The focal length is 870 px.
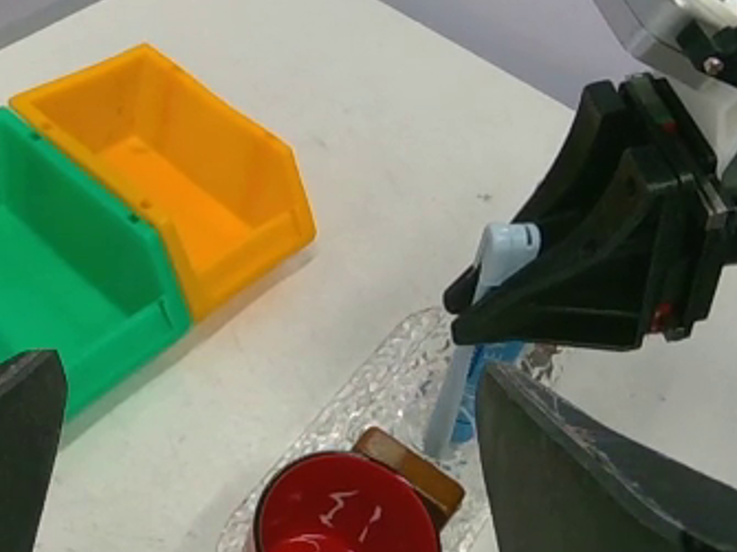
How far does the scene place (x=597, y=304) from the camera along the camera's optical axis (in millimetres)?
371

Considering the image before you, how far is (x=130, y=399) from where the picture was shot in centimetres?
50.7

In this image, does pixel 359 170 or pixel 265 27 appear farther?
pixel 265 27

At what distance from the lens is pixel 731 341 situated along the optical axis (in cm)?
68.4

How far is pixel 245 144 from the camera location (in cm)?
58.2

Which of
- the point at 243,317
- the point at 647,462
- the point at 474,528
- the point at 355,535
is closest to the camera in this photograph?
the point at 647,462

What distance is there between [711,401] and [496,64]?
417mm

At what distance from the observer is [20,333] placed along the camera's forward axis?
1.675 ft

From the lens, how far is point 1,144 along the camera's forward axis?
0.528 metres

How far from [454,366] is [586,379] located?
0.187 meters

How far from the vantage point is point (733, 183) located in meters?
0.334

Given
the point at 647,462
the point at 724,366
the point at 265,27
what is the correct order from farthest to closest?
the point at 265,27, the point at 724,366, the point at 647,462

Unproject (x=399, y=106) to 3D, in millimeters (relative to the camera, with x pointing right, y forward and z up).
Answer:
(26, 768, 149)

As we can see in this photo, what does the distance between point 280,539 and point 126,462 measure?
3.94 inches

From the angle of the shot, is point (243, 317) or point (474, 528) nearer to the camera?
point (474, 528)

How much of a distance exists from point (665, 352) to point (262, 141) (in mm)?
334

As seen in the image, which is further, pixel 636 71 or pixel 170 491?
pixel 636 71

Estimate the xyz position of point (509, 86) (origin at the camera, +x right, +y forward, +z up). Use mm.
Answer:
(132, 835, 179)

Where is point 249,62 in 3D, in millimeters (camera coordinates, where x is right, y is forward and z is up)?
(-105, 755, 187)

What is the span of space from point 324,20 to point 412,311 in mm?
351

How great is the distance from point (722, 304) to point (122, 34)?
1.790ft

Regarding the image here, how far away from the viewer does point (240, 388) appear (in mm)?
533

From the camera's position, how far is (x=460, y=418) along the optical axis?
508 millimetres
